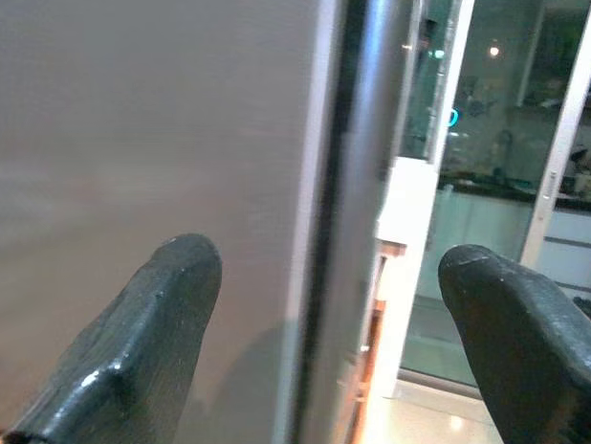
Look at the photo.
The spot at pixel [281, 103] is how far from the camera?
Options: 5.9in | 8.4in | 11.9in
8.4in
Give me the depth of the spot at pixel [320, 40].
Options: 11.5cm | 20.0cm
20.0cm
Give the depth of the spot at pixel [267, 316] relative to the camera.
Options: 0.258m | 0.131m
0.258m
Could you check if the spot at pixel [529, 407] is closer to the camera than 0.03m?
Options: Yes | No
No
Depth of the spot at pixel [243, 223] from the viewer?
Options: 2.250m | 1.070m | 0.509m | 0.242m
0.242m
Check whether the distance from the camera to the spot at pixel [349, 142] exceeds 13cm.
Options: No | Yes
Yes
